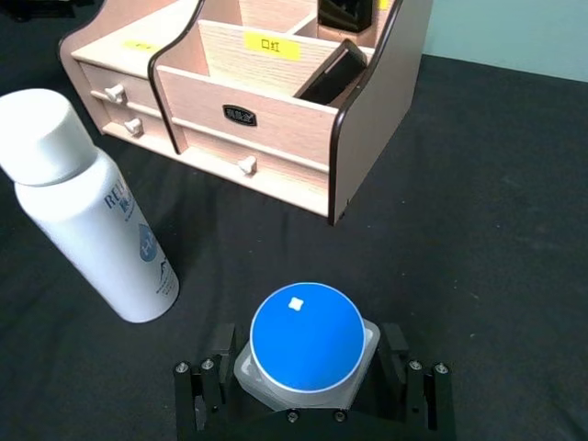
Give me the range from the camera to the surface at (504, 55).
Around 17.0 inches.

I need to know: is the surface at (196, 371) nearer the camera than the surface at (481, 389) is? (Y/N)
Y.

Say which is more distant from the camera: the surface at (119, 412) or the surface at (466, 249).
The surface at (466, 249).

